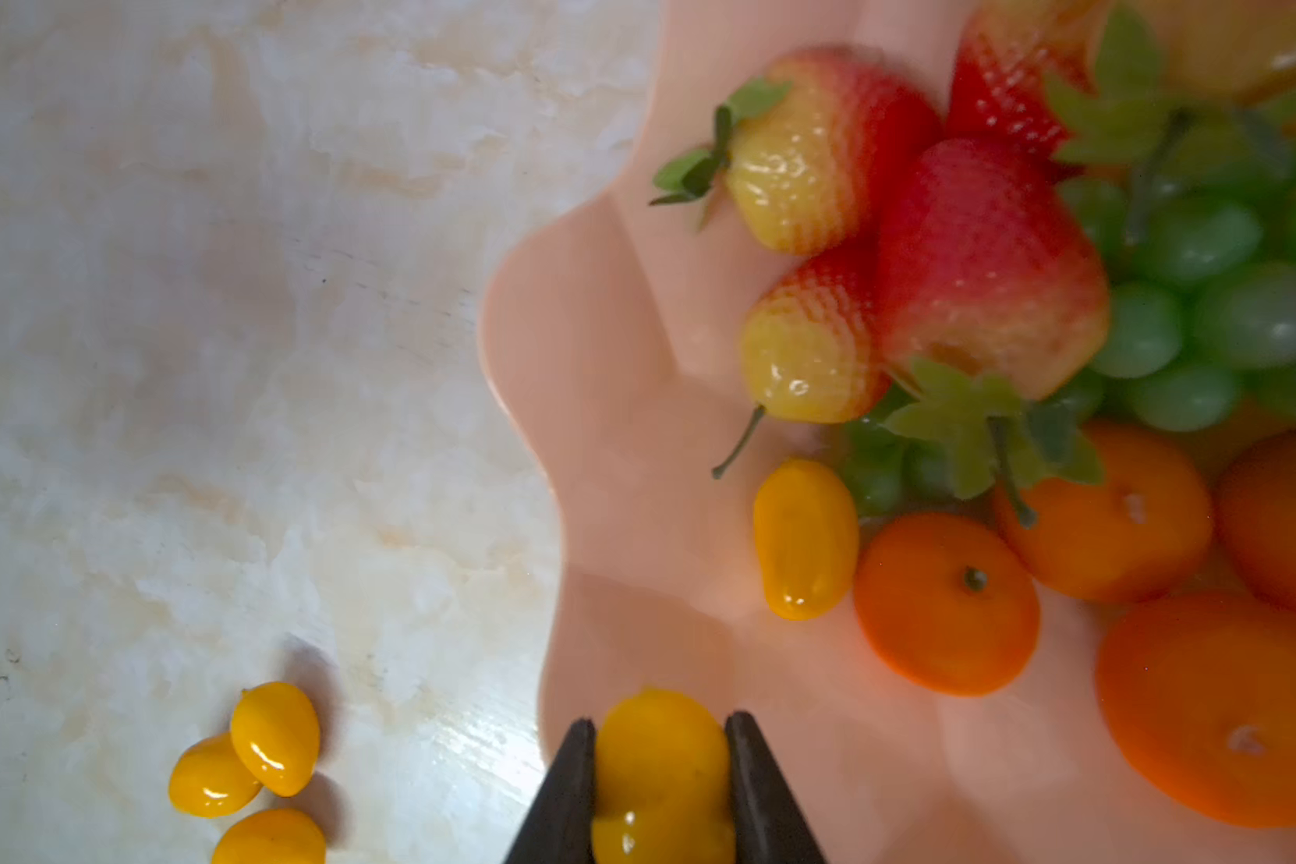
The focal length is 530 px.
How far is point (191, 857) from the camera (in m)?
0.21
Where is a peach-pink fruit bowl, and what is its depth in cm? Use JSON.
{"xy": [607, 340], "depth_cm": 13.6}
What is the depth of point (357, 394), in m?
0.21
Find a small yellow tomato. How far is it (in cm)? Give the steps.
Position in the image: (664, 811)
Edge pixels: (594, 812), (731, 812)
Apparent span = 731 - 594 = 137 px
Actual span: about 2.0 cm
Distance = focal length * actual span / apparent span = 530 * 2.0 / 137 = 7.7 cm
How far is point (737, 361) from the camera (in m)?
0.16
